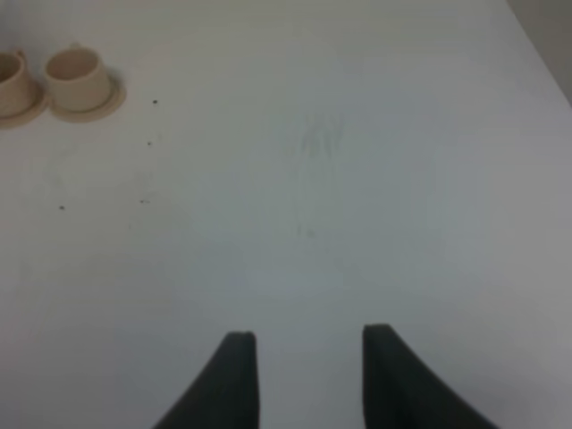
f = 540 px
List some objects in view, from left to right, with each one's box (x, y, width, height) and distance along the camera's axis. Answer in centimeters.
1. beige saucer: [0, 85, 49, 45]; 52.5 cm
2. beige cup: [45, 46, 68, 67]; 49.1 cm
3. beige saucer: [49, 78, 77, 45]; 53.6 cm

